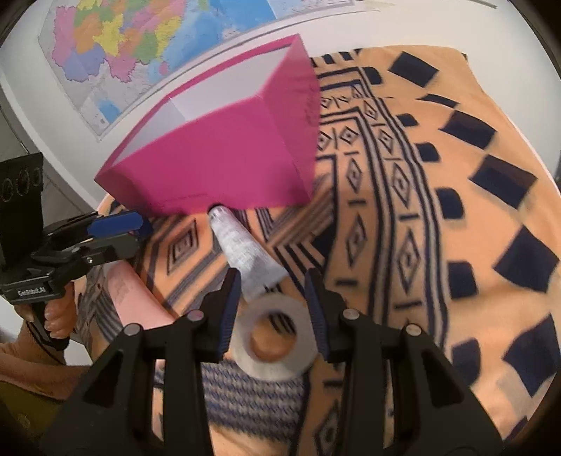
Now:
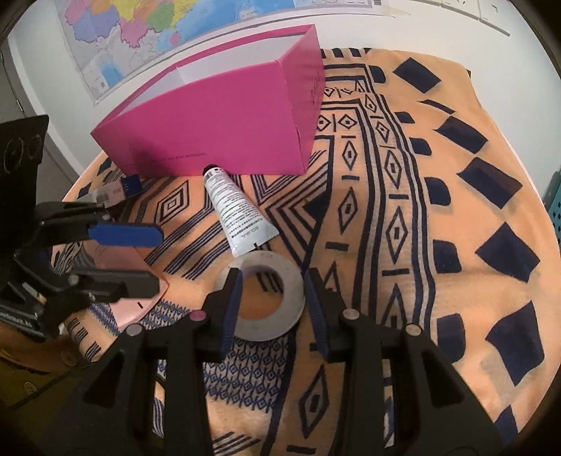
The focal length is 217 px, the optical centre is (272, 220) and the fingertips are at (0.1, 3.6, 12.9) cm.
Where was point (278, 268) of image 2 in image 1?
[290, 310]
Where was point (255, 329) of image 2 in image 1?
[270, 368]
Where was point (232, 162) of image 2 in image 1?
[235, 198]
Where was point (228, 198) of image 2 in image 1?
[234, 240]
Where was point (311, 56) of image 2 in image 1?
[301, 68]
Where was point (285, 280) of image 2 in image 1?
[297, 322]
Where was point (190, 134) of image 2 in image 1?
[187, 177]
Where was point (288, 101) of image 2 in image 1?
[278, 134]
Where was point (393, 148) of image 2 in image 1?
[399, 160]
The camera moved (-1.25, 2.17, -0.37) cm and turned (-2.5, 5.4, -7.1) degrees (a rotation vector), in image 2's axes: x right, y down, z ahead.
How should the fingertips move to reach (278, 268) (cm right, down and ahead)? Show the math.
Match in image 1: (290, 310)
Lens distortion: too large to triangulate
Estimated depth ≈ 13.4 cm
Right of the camera = (x - centre x) · depth / focal length = (278 - 272) · 13.4 / 217 = 0.4 cm
Down from the camera = (y - centre y) · depth / focal length = (268 - 220) · 13.4 / 217 = 3.0 cm
From the fingertips = (right, down, depth) - fingertips = (0.4, 3.0, 13.4) - (0.1, 3.6, 12.9) = (0.3, -0.6, 0.5) cm
Would the fingertips close on that exact spot? maybe
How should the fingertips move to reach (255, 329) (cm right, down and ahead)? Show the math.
Match in image 1: (270, 368)
Lens distortion: too large to triangulate
Estimated depth ≈ 11.4 cm
Right of the camera ≈ -0.9 cm
Down from the camera ≈ 6.3 cm
From the fingertips = (right, down, depth) - fingertips = (-0.9, 6.3, 11.4) - (0.1, 3.6, 12.9) = (-1.0, 2.7, -1.5) cm
Would the fingertips close on that exact spot? no
